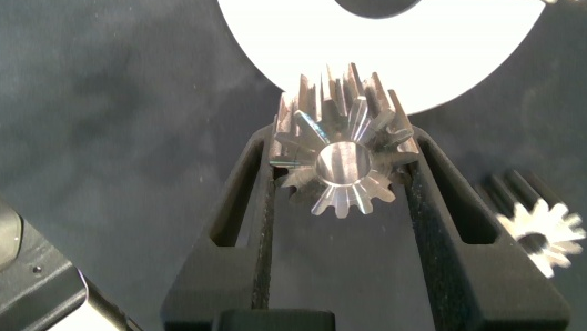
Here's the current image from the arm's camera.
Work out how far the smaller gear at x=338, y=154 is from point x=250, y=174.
About 2.5 centimeters.

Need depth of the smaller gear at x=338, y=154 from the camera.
About 10.1 centimeters.

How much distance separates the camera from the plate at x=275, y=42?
About 15.5 centimeters.

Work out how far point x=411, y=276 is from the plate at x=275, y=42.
About 16.0 centimeters.

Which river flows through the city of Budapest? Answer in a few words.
The Danube

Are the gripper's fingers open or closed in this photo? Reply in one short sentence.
The gripper's fingers are closed on an object, with a gap between them.

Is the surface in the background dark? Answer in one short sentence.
Yes, the background surface is dark.

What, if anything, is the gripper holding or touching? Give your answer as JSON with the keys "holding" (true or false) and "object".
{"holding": true, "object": "metal gear"}

